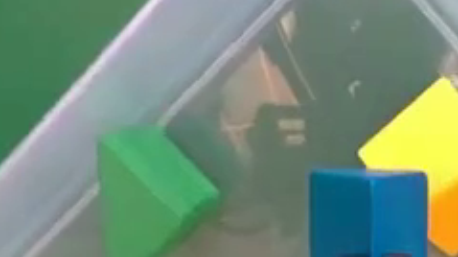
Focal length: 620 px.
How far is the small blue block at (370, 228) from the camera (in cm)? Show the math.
Real size ≈ 2.2 cm
Edge pixels: (309, 230), (426, 227)
Size in pixels = sqrt((426 - 309)^2 + (230 - 227)^2) = 117 px
Distance from the camera = focal length * real size / size in pixels = 620 * 2.2 / 117 = 11.7 cm
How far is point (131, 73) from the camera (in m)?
0.183
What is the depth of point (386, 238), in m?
0.108
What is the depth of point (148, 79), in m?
0.183
